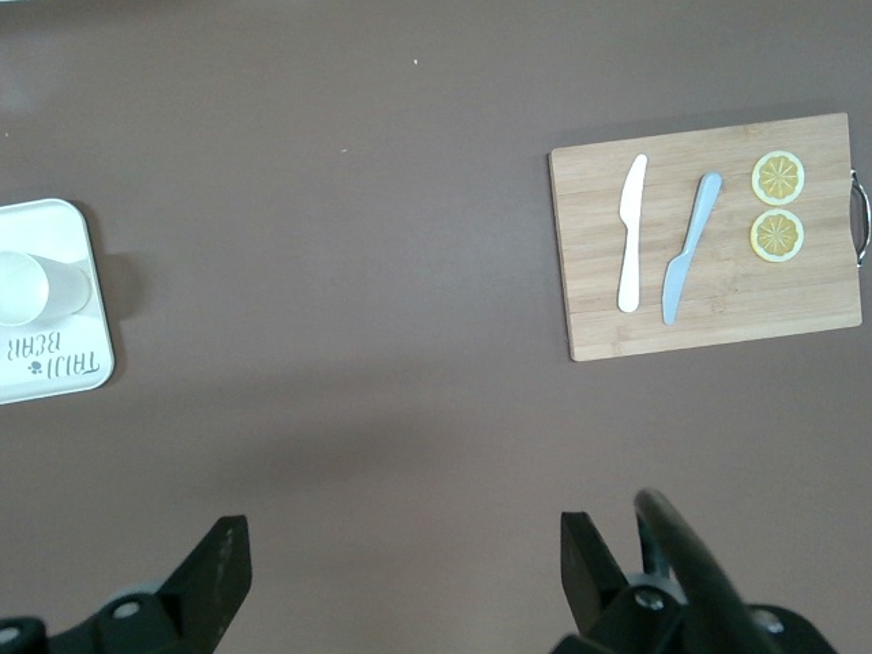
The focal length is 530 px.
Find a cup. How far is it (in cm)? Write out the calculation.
Location: (25, 289)
Edges: (45, 258), (45, 320)
Size in the image = 320 - 258 = 62 px
Real size ~ 6.5 cm
Distance = focal length * real size / size in the image = 530 * 6.5 / 62 = 55.6 cm
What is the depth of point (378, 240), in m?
0.601
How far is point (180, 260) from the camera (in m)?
0.604
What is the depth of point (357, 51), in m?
0.589
